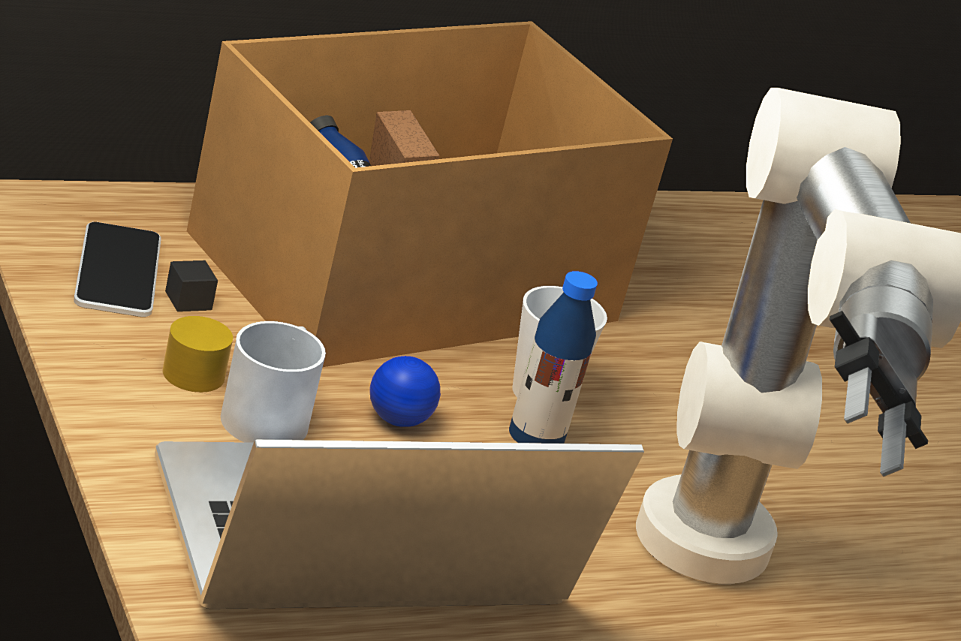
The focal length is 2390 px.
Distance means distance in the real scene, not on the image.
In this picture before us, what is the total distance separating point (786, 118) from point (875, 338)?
0.255m

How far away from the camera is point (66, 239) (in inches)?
94.72

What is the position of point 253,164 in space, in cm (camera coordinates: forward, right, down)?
(234.1, -22.2, -15.3)

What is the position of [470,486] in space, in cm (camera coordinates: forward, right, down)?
(191.7, -0.8, 13.3)

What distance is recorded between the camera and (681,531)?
214.9 cm

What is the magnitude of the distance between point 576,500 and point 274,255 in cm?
50.6

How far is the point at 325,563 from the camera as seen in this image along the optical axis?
1.950 m

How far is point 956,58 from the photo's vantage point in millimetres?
3156

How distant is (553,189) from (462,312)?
0.153m

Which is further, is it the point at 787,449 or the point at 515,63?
the point at 515,63

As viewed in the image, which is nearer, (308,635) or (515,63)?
(308,635)

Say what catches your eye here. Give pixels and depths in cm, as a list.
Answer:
- bottle (556, 365): 222.2 cm
- mug (272, 382): 213.8 cm

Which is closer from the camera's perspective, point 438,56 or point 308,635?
point 308,635

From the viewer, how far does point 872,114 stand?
200.9cm

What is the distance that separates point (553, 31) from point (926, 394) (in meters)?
0.685

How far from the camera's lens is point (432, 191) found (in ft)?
7.419

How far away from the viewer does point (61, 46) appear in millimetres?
2679

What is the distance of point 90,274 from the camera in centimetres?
234.4
